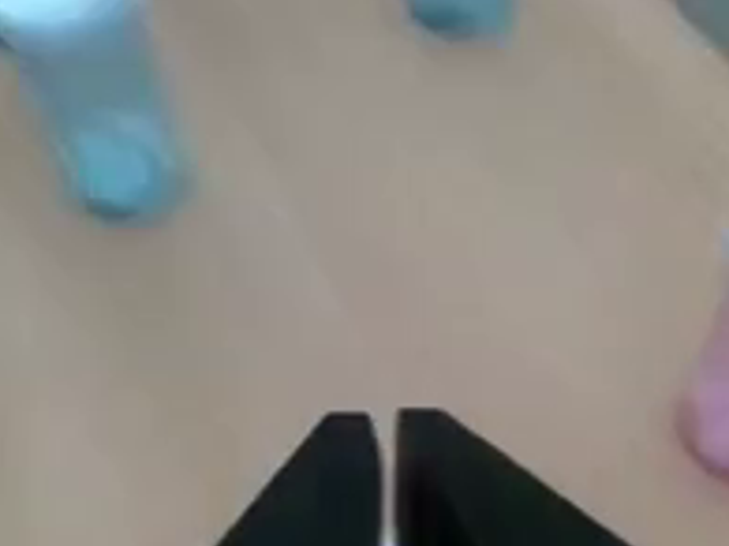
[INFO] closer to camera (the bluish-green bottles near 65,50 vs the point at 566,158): the bluish-green bottles near 65,50
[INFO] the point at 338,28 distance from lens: 259 mm
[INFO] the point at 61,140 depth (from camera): 222 mm
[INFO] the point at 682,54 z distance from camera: 250 mm
